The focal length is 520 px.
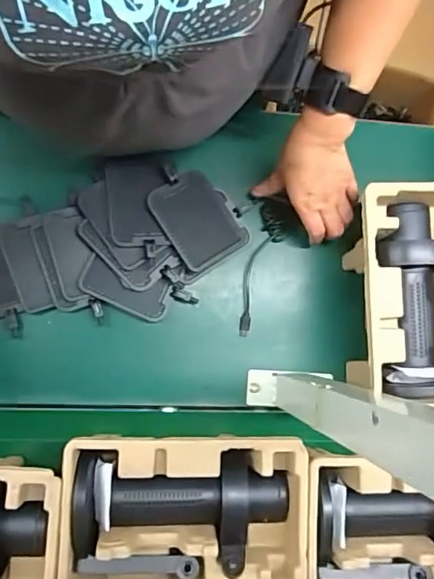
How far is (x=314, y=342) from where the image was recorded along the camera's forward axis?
61.1cm

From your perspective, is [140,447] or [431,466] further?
[140,447]

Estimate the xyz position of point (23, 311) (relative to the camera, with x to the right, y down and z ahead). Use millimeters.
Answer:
(-207, 23, 565)

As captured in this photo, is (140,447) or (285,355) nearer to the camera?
(140,447)

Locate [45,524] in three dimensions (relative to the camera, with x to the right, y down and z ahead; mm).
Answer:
(-158, 217, 484)

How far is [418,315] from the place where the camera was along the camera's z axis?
1.765 feet

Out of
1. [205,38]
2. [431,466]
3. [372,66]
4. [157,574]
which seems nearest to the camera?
[431,466]

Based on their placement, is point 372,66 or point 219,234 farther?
point 219,234

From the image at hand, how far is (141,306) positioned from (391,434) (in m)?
0.335

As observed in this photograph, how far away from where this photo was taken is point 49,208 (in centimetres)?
58.5

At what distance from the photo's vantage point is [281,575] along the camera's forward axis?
19.77 inches

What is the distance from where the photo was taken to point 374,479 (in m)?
0.497

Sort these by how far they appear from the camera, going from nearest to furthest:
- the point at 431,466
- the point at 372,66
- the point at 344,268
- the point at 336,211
1. the point at 431,466
2. the point at 372,66
3. the point at 336,211
4. the point at 344,268

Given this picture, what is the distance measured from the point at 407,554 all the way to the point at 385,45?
47.8 centimetres

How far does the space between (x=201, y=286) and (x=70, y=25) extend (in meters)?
0.354

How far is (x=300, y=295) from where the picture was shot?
0.616 meters

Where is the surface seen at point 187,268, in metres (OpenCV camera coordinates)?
(-0.033, -0.023, 0.585)

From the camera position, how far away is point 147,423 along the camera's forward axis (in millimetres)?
658

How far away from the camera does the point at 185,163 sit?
60.5 centimetres

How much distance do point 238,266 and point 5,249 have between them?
0.254 metres

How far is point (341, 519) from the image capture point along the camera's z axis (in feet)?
1.655

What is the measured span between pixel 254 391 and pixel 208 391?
5.2cm

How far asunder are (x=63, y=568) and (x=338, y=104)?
0.479m
